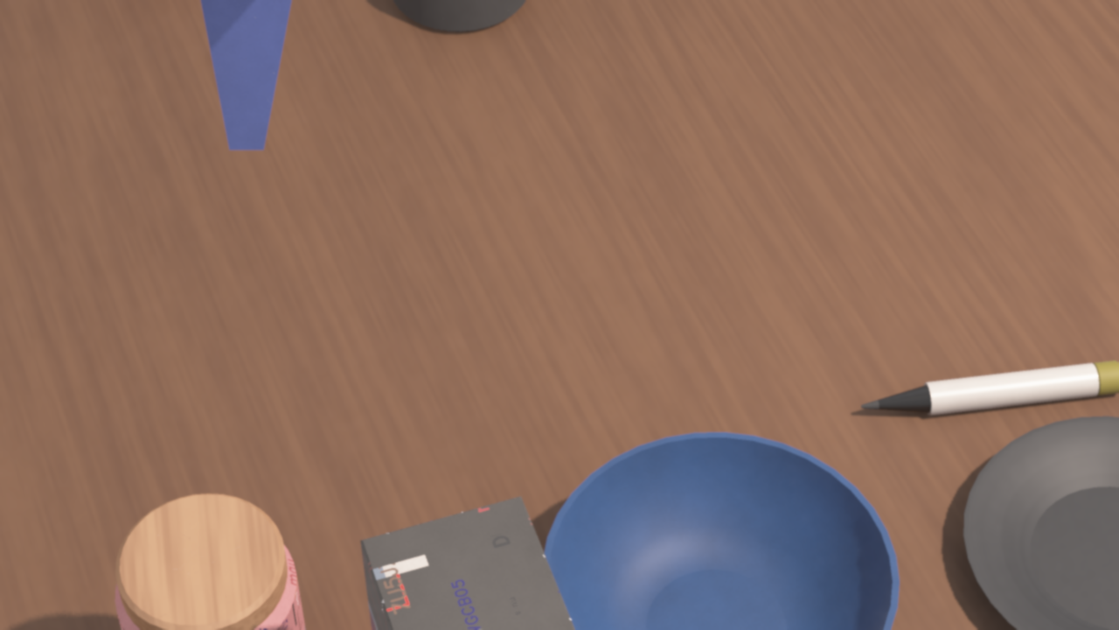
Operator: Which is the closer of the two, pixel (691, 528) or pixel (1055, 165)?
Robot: pixel (691, 528)
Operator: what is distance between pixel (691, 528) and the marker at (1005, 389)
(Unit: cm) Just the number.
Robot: 17
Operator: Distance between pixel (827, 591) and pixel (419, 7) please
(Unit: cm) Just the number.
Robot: 43
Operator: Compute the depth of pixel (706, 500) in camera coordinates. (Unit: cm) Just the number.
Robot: 105
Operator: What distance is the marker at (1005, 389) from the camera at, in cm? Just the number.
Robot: 110
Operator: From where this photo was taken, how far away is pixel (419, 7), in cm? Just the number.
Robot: 128
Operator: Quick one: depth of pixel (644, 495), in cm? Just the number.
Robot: 104
